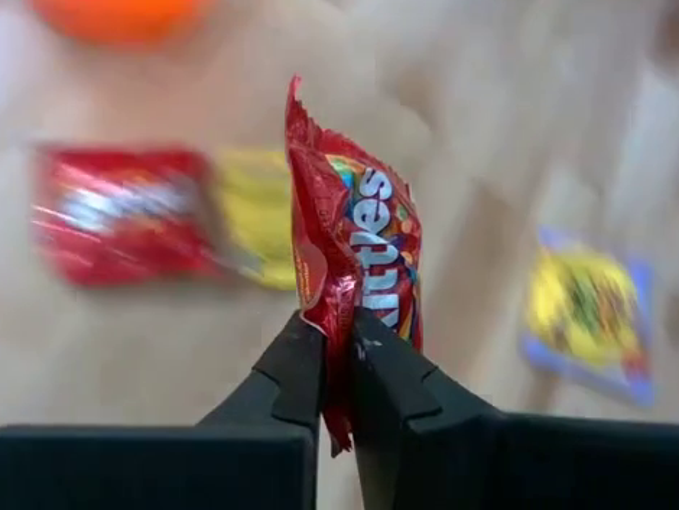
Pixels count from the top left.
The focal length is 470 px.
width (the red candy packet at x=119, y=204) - 76 mm
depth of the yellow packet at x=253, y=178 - 239 mm
